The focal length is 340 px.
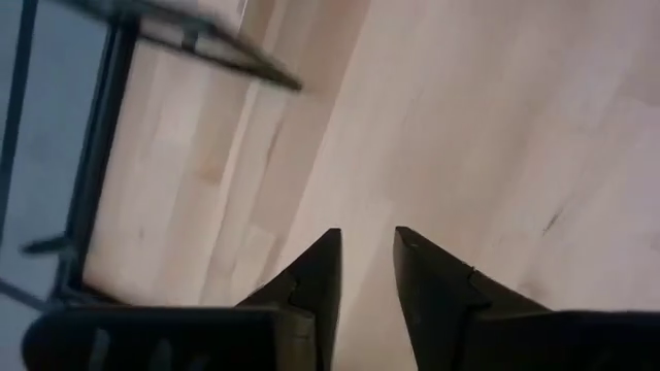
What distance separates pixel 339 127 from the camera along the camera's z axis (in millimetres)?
347

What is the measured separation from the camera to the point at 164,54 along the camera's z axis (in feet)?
1.221

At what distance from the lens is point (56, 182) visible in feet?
1.377

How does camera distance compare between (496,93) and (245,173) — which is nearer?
(496,93)

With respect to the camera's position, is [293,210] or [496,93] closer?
[496,93]

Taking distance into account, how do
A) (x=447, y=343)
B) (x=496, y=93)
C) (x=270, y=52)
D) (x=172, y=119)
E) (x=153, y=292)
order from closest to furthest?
(x=447, y=343) → (x=496, y=93) → (x=270, y=52) → (x=172, y=119) → (x=153, y=292)

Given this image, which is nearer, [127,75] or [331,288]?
[331,288]

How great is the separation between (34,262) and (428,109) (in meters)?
0.528

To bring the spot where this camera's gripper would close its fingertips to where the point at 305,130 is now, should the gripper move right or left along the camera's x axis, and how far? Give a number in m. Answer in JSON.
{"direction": "left", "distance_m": 0.039}

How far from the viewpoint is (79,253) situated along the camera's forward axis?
419 mm

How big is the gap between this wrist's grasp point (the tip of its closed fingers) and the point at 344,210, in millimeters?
247

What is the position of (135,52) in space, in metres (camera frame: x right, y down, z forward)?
(-0.226, -0.157, 0.378)

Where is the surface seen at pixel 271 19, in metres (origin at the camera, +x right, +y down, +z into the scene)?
(-0.064, -0.178, 0.347)

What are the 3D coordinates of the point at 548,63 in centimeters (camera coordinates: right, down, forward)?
(19.9, -11.6, 30.6)

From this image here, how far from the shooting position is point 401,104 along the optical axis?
0.334 meters

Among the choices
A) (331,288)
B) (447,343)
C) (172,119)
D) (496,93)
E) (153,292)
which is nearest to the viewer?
(447,343)

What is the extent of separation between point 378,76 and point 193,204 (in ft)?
0.827

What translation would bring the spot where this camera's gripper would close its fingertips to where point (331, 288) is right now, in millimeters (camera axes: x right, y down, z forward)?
(-10, 7, -23)

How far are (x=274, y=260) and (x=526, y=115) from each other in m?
0.297

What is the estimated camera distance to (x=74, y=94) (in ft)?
1.286

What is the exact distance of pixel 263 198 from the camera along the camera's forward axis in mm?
371

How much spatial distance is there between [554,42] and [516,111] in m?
0.068

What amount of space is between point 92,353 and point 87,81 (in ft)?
1.517

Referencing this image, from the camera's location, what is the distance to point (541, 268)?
0.327 metres

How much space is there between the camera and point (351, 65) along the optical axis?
33.8cm

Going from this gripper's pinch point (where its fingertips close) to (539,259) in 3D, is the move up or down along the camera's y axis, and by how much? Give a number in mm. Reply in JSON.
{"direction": "down", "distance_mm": 50}

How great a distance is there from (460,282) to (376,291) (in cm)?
30.5
